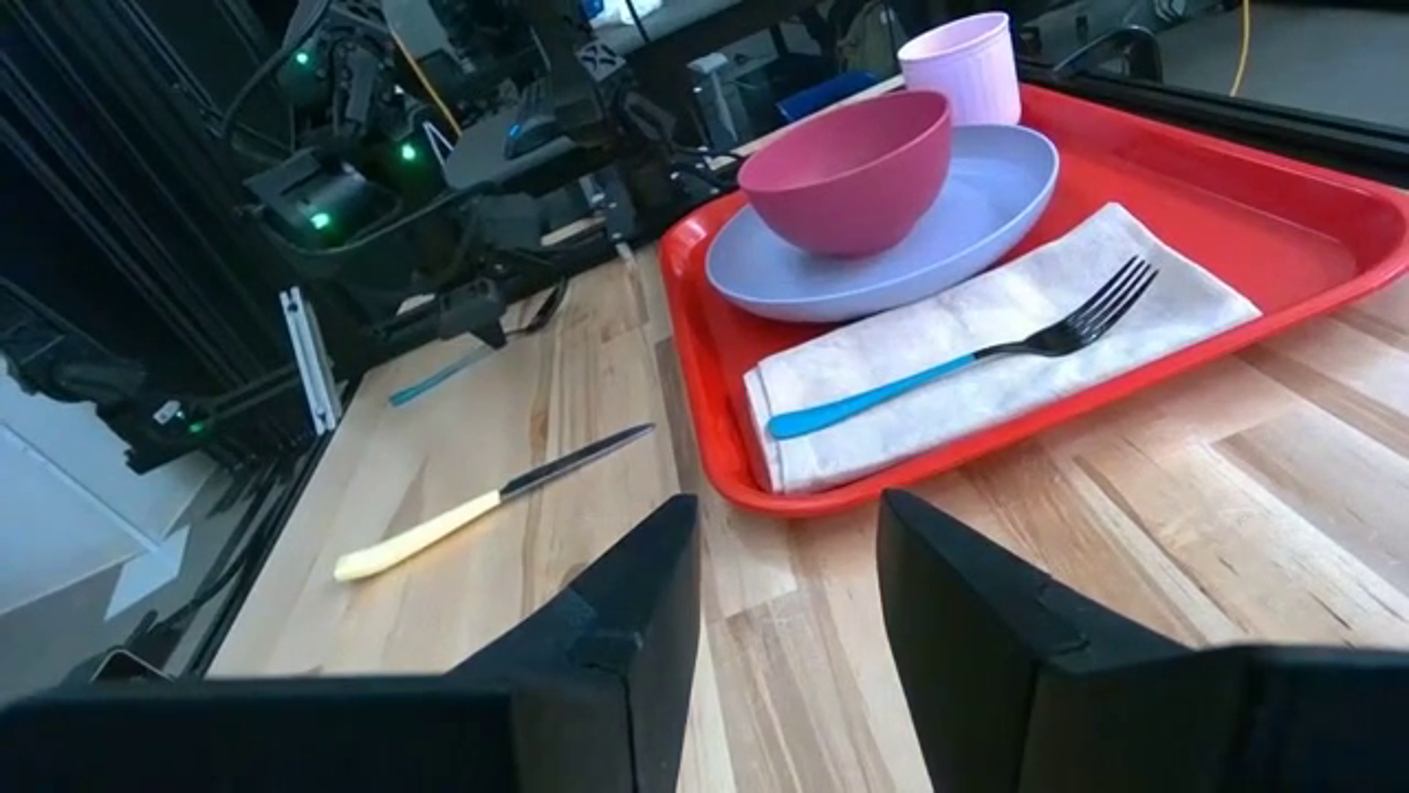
### Seen from the reverse side of a transparent slide of this photo, which side of the blade at pixel column 613, row 441 is the blue-handled fork at pixel column 1068, row 333 on: right or left?
left

### To centre the lavender plate at pixel column 985, row 199 by extending the frame, which side should I extend, right or left?
right

### Reading the image line by line, starting at the top like a page of text, which of the blade at pixel column 613, row 441 or the knife at pixel column 364, row 562 comes later?
the knife

### When shrinking the frame from the right edge only, which survives the crop longest, the blue-handled fork at pixel column 1068, row 333 or the knife at pixel column 364, row 562?
the knife

### Suppose the picture is rotated 270 degrees counterclockwise. Is the lavender plate at pixel column 985, row 199 then in the bottom or top half?
bottom

### Held up as a printed transparency and seen from its reverse side, which side of the blade at pixel column 613, row 441 would the knife at pixel column 364, row 562 be on, left or right?
right

